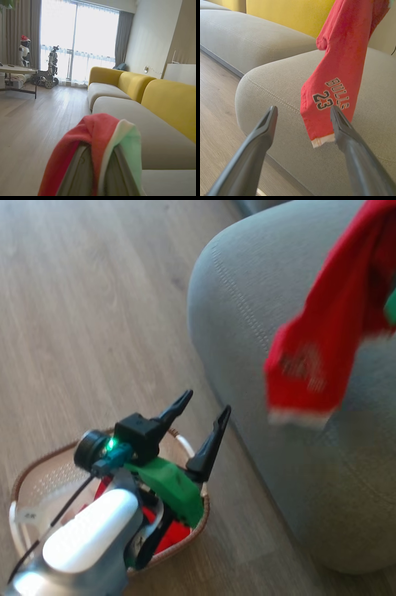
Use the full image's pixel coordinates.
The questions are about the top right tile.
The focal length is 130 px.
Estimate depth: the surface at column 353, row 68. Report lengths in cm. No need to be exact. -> around 19 cm
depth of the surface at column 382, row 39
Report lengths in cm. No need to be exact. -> around 114 cm
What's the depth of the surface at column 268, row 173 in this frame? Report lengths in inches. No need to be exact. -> around 21 in
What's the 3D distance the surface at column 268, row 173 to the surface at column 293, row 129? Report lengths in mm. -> around 301 mm
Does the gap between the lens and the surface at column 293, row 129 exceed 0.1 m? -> yep
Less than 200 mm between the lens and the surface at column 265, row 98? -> nope
